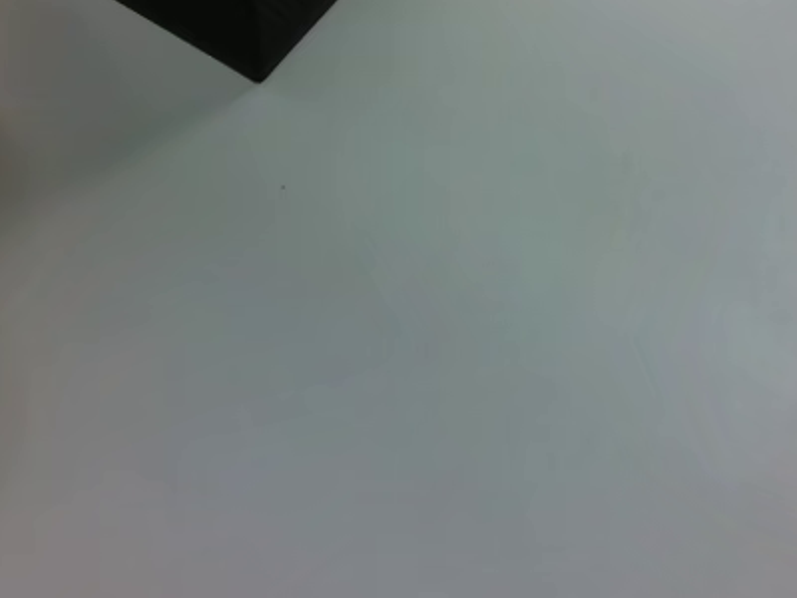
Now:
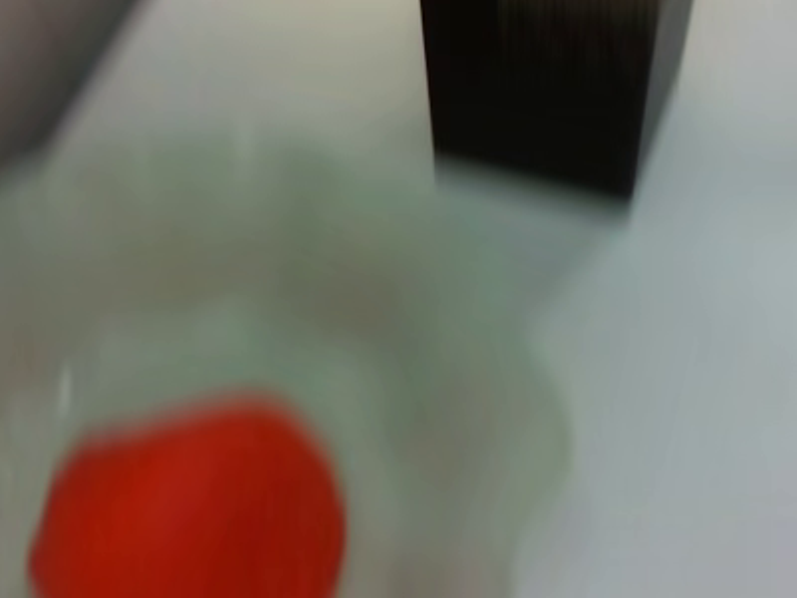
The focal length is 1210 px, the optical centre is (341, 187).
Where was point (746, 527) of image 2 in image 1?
[206, 523]
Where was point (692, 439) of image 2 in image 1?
[196, 385]
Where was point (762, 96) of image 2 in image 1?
out of view
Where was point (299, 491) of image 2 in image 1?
out of view
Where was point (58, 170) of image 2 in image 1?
out of view
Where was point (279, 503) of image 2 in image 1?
out of view
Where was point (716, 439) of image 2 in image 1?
[227, 393]
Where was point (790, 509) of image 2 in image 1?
[278, 513]
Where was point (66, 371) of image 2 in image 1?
out of view
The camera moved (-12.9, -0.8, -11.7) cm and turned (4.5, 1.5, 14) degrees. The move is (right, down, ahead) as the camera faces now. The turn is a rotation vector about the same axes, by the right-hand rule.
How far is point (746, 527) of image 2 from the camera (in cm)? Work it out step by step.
Same point in image 1: (206, 523)
Lens distortion: small
Corrected for the turn = (206, 523) rotated by (-4.5, -1.5, -14) degrees = (270, 655)
Shift in x = 270 - 746 = -476 px
Pixels from centre = 270 - 341 = -71 px
Depth = (focal length * move right - pixels from centre * move ahead) / shift = (1210 * (-12.9) - (-71) * (-11.7)) / (-476) = (-15609 - 830.7) / (-476) = -16439.7 / (-476) = 34.5 cm
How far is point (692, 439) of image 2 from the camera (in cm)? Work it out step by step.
Same point in image 1: (196, 385)
Lens distortion: small
Corrected for the turn = (196, 385) rotated by (-4.5, -1.5, -14) degrees = (226, 518)
Shift in x = 226 - 692 = -466 px
Pixels from centre = 226 - 341 = -115 px
Depth = (focal length * move right - pixels from centre * move ahead) / shift = (1210 * (-12.9) - (-115) * (-11.7)) / (-466) = (-15609 - 1345.5) / (-466) = -16954.5 / (-466) = 36.4 cm
